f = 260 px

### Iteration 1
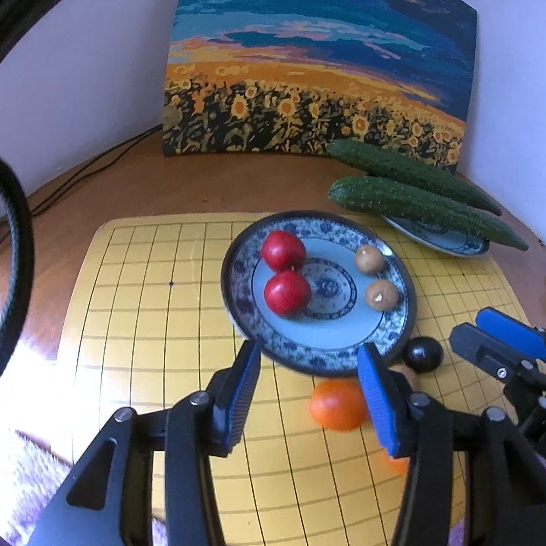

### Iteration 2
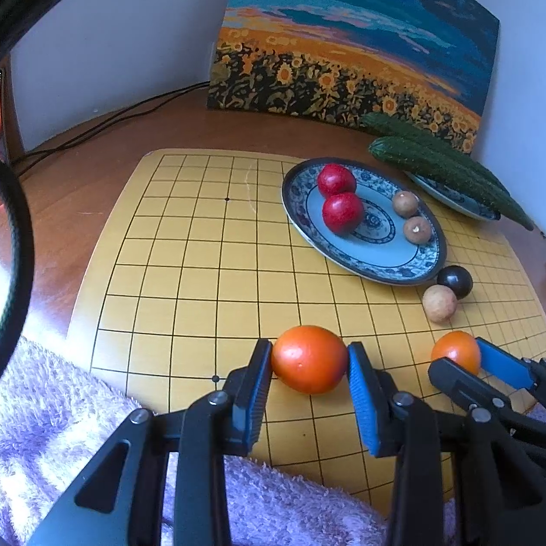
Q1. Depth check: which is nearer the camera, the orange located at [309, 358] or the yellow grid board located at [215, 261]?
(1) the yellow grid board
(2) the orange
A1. 2

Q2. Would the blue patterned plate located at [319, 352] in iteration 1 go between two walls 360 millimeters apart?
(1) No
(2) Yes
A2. 2

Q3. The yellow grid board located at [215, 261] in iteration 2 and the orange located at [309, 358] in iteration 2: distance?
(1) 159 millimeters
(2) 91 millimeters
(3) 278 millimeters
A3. 2

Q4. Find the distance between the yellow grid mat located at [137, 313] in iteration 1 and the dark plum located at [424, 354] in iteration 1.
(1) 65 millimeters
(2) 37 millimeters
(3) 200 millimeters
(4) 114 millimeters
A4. 3

